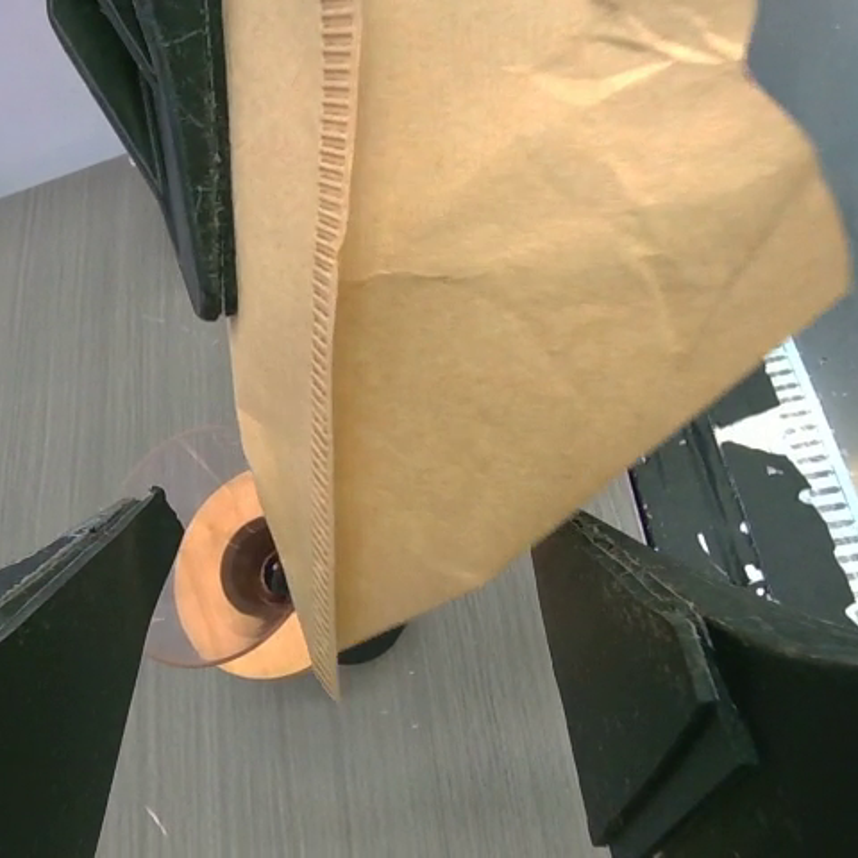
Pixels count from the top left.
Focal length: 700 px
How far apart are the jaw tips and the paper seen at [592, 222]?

8.5 cm

